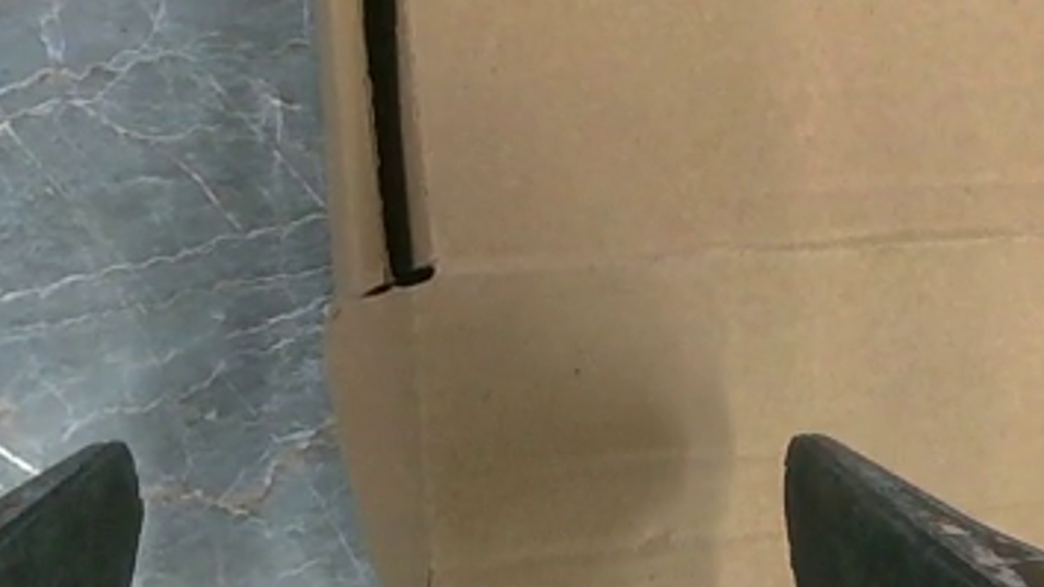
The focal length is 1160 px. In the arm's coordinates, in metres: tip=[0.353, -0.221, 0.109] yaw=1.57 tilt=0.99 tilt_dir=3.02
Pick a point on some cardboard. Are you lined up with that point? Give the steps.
Cardboard: at (853, 19)
Going straight down, the gripper lands at: (421, 464)
Gap right in the image ~ 0.072 m
Gap up in the image ~ 0.072 m
Image right, in the arm's axes = (cos(yaw), sin(yaw)) = (cos(1.57), sin(1.57)) = (0.001, 1.000)
Image up, in the arm's axes = (-sin(yaw), cos(yaw)) = (-1.000, 0.001)
Move = gap right * image right + gap up * image up = 0.072 * (0.001, 1.000) + 0.072 * (-1.000, 0.001) = (-0.072, 0.072) m
Goal = tip + move = (0.353, -0.221) + (-0.072, 0.072) = (0.281, -0.149) m
Length of the move = sqrt((-0.072)**2 + 0.072**2) = 0.102 m
Lined up (within 0.02 m)? 0.102 >= 0.02, so no
